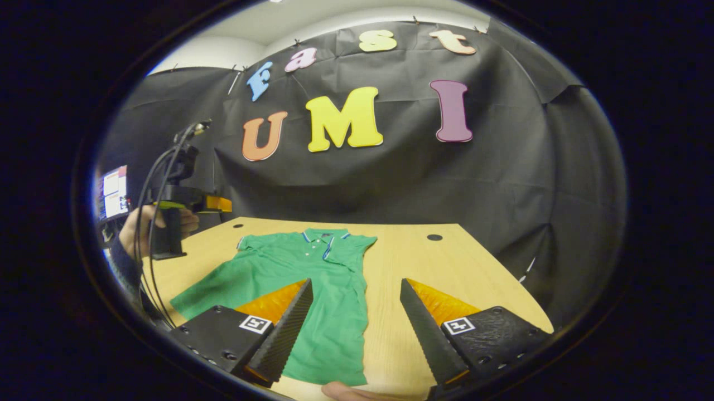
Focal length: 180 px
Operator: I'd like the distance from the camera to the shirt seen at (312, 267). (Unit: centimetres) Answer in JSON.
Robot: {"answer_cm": 40.5}
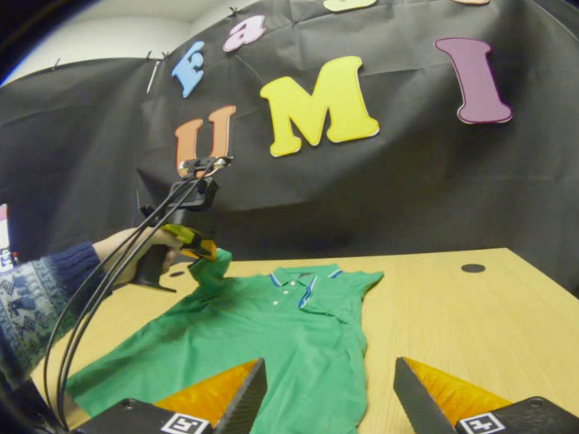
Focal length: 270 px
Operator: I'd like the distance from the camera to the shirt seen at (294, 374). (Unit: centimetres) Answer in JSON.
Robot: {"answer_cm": 23.5}
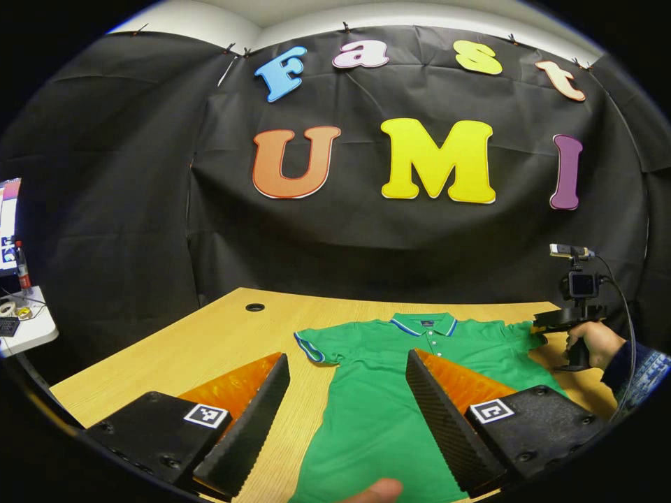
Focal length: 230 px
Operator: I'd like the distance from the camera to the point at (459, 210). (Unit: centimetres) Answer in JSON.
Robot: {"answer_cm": 62.1}
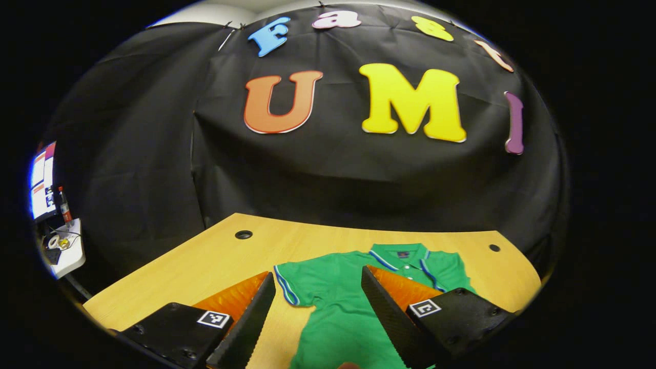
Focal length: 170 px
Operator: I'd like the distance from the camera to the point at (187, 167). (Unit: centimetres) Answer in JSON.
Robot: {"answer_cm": 55.9}
